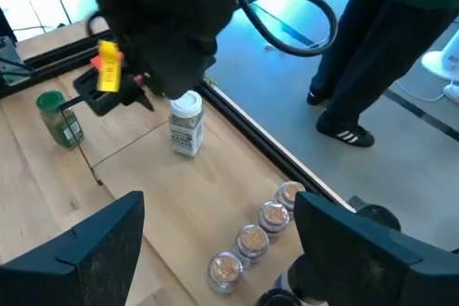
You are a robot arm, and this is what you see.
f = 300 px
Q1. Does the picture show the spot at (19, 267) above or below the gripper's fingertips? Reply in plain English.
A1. The spot at (19, 267) appears below the gripper's fingertips in the picture.

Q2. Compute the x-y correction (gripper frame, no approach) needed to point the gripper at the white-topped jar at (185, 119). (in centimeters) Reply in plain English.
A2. You'd move 2.2 centimeters to the left and 4.7 centimeters down.

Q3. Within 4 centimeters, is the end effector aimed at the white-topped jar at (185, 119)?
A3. no

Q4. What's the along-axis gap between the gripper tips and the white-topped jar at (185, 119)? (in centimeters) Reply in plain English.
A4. Estimated 30.9 centimeters.

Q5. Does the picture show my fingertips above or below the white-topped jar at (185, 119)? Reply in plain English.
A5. In the picture, the fingertips are below the white-topped jar at (185, 119).

